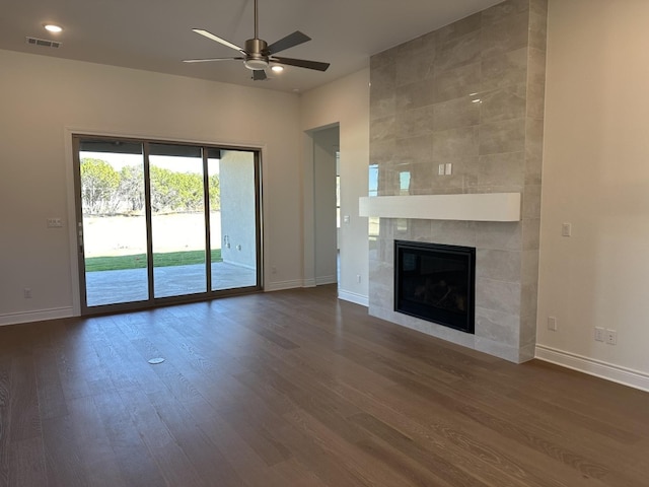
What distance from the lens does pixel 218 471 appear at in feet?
7.45

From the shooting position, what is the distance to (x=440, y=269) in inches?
178

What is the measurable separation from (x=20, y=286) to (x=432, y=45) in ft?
18.0

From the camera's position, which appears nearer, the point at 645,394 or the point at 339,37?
the point at 645,394

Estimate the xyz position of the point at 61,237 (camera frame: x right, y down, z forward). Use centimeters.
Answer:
(-329, -7, 528)

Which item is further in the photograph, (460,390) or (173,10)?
(173,10)

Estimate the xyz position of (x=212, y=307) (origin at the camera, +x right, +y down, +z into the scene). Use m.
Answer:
(-1.54, 0.89, 5.82)

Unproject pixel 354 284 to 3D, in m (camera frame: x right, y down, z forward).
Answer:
(0.43, 0.60, 6.13)

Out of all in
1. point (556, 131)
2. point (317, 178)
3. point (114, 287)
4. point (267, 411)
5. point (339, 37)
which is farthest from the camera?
point (317, 178)

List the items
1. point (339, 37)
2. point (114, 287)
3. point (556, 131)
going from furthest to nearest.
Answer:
point (114, 287) > point (339, 37) > point (556, 131)

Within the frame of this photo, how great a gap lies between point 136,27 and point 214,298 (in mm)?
3693

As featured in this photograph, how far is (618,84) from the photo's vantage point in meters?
3.27

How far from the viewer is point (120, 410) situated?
294cm

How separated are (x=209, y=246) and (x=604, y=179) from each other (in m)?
5.04

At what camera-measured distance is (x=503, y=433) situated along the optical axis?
8.60 ft

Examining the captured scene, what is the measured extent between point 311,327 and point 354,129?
9.26ft

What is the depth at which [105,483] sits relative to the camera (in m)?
2.17

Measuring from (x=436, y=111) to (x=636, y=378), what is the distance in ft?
9.70

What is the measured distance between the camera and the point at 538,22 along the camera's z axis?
3.63 m

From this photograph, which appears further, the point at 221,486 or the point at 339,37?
the point at 339,37

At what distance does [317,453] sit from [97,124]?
4.94 metres

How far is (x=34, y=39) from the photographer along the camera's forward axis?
4.51 metres

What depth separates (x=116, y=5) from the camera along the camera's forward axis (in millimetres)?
3764
